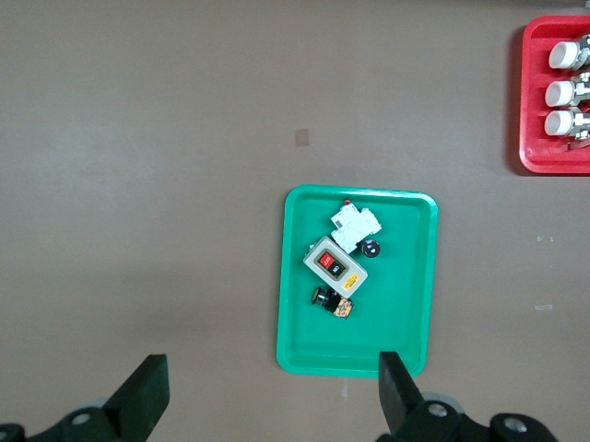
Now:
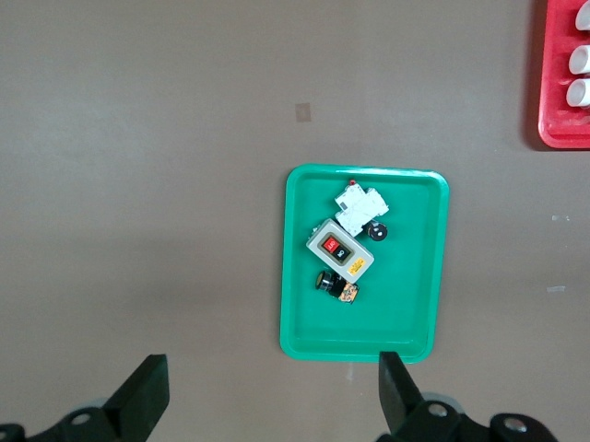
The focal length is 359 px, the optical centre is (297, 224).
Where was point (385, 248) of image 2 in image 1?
[378, 264]
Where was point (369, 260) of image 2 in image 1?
[363, 275]
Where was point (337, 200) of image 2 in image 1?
[333, 218]
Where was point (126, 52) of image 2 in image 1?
[141, 82]
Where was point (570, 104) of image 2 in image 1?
[548, 133]
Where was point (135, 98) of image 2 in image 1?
[147, 123]
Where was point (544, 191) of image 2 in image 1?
[528, 214]
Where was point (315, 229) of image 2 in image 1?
[312, 246]
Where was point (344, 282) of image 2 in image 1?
[339, 297]
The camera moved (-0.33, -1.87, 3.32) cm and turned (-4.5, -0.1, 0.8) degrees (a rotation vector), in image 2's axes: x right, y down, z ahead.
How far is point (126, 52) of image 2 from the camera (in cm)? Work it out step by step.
In image 1: (141, 82)
Lens distortion: small
With the camera's turn undone = (141, 82) rotated by (4.5, 0.1, -0.8) degrees = (134, 51)
Disparity in x = 134 − 126 = 8 px, too small to triangulate
Estimated depth ≈ 56.4 cm
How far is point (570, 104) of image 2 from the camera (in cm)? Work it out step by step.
In image 1: (548, 133)
Lens distortion: small
With the camera's turn undone = (548, 133) rotated by (4.5, 0.1, -0.8) degrees = (553, 99)
Disparity in x = 553 − 570 = -17 px
Pixels from centre = 553 − 297 = 256 px
Depth = (focal length × move right − pixels from centre × move ahead) / disparity = (359 × (-0.33) − 256 × 3.32) / (-17) = (-118.47 − 849.92) / (-17) = -968.39 / (-17) = 57.0 cm
